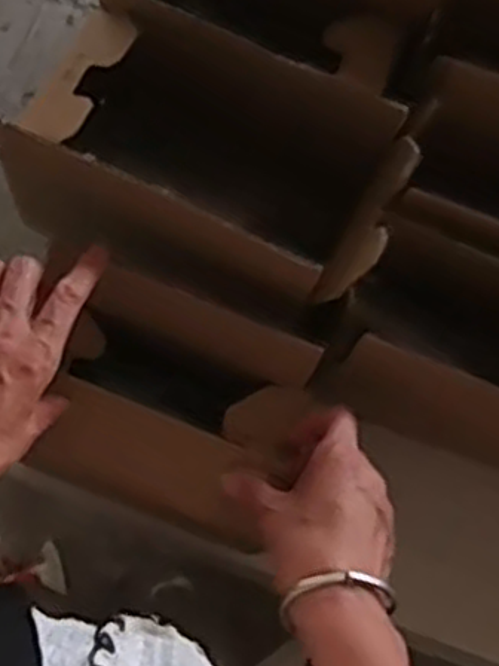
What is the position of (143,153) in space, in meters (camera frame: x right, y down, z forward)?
(-0.084, -0.141, 0.754)

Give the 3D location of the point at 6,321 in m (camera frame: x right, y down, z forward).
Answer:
(-0.137, -0.006, 0.547)

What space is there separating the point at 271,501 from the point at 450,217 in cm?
21.6

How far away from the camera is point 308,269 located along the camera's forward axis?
0.586m

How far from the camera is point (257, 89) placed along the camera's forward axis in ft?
2.236

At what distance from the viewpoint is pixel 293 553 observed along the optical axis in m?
0.553

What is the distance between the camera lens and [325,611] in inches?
20.77

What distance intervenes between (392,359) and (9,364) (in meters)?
0.243

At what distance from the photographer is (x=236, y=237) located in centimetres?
58.9

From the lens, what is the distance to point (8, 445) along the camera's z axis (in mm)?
532

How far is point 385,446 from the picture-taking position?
0.852 meters

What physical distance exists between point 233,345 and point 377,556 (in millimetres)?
178

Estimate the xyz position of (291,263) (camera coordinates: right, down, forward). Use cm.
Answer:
(2.5, -4.2, 58.8)

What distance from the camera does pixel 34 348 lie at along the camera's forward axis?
54.3 centimetres

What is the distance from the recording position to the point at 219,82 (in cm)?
68.3
